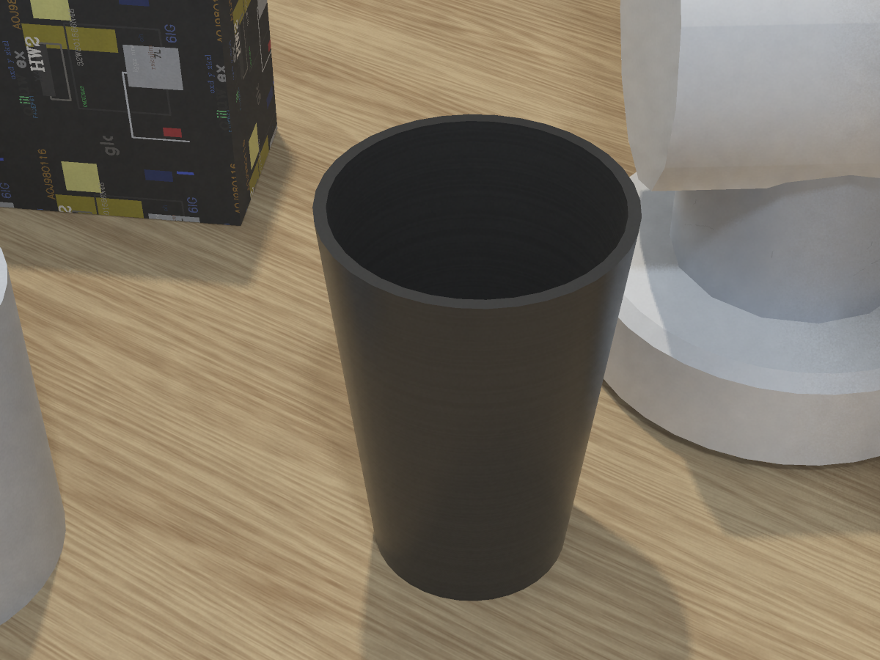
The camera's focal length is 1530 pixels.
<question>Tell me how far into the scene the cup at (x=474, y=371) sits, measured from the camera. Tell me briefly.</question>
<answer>Estimated at 330 millimeters.</answer>
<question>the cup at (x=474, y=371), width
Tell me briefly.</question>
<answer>It measures about 64 millimeters.</answer>
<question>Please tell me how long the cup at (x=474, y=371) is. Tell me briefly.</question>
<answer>It measures roughly 121 millimeters.</answer>
